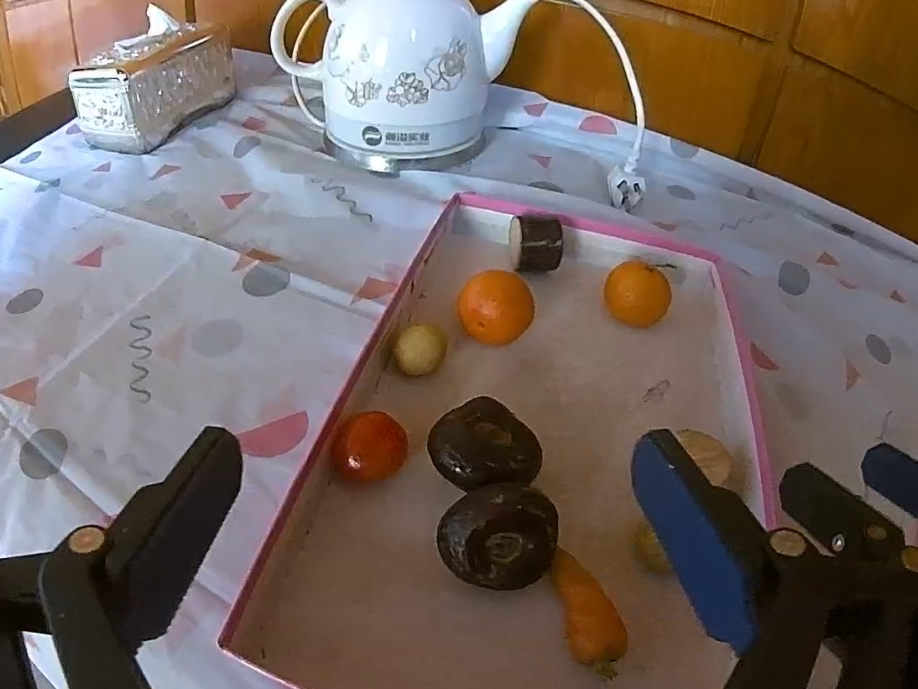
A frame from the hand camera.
If the items were numbered upward starting from the bottom of the picture, which of the white teapot at (x=409, y=65) or the red tomato at (x=372, y=440) gets the larger number?
the white teapot
Shove the carrot at (x=596, y=633) toward the small yellowish fruit at (x=423, y=345): does it go right or left in this picture?
left
If the white teapot at (x=409, y=65) were nudged slightly leftward in the image, would it get farther sideways from the carrot at (x=596, y=633)?
yes
Scrolling through this picture from its upper end, which of the white teapot at (x=409, y=65) or the carrot at (x=596, y=633) do you come across first?
the white teapot
